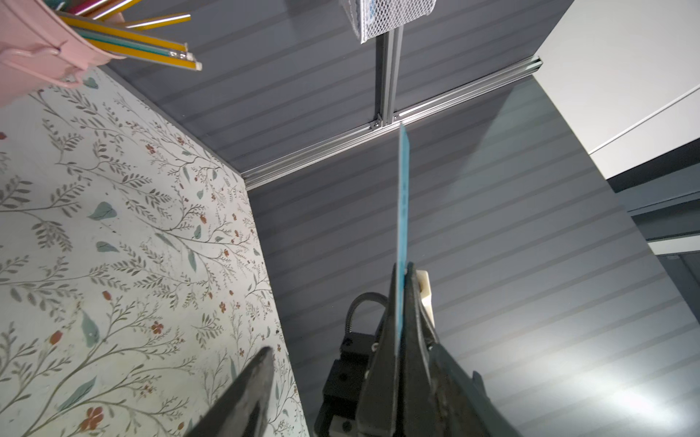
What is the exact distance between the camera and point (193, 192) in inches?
17.30

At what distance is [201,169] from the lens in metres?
0.49

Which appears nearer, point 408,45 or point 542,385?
point 408,45

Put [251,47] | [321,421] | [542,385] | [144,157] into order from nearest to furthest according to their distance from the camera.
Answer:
[321,421] → [144,157] → [251,47] → [542,385]

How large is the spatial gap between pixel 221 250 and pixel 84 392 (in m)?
0.28

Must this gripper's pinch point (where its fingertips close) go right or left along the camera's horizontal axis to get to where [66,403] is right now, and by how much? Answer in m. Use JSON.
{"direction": "left", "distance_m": 0.216}

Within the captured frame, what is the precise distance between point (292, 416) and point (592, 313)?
2.407ft

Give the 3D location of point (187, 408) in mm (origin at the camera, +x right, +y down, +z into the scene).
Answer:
(-188, 205, 284)

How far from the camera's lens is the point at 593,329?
1.936 ft

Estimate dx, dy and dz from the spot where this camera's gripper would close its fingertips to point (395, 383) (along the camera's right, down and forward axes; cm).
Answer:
(2.1, 1.7, 1.5)

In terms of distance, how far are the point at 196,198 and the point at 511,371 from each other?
77.7 cm

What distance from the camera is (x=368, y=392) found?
12.1 centimetres

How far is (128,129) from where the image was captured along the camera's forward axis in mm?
344

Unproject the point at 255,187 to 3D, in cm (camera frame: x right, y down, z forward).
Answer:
(-28.8, -8.9, 74.7)

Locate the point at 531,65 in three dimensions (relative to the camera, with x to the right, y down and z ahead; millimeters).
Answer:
(534, -423, 723)

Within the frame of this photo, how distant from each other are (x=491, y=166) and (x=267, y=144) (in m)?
0.62

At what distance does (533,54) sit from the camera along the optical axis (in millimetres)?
717

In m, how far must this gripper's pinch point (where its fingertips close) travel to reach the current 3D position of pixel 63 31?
0.27

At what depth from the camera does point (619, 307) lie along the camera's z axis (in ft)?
1.95

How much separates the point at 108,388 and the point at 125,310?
0.07m

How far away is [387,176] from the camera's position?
2.352ft

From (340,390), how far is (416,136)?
0.69 meters

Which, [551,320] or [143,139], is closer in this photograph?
[143,139]

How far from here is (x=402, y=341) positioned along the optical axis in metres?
0.12

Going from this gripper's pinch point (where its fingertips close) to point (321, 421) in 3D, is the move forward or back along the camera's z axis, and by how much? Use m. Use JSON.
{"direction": "forward", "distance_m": 0.054}

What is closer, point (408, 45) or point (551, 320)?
point (408, 45)

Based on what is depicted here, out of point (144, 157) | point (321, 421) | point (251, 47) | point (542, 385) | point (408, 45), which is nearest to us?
point (321, 421)
